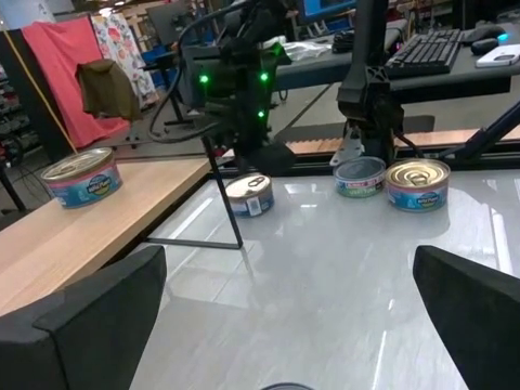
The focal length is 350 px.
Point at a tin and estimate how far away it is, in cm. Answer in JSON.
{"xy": [249, 195], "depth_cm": 58.0}
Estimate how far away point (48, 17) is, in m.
4.599
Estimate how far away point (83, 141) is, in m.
4.702
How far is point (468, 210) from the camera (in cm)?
46.6
